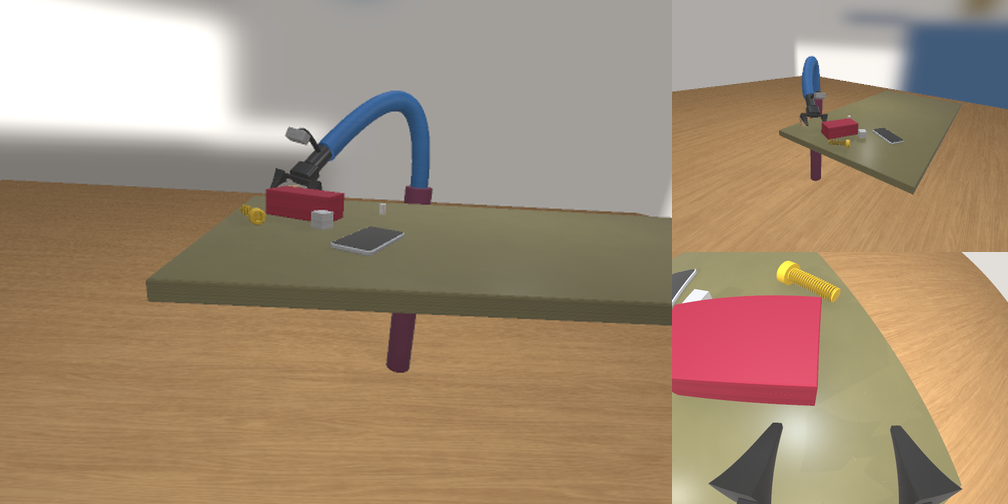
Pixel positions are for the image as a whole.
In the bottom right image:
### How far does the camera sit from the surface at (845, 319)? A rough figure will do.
19 centimeters

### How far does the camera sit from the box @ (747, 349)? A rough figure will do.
10 centimeters

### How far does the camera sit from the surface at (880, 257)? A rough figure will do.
148 centimeters

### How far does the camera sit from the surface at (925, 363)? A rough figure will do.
104 centimeters

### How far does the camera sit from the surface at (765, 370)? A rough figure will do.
10 centimeters

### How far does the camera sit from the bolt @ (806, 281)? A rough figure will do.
18 centimeters

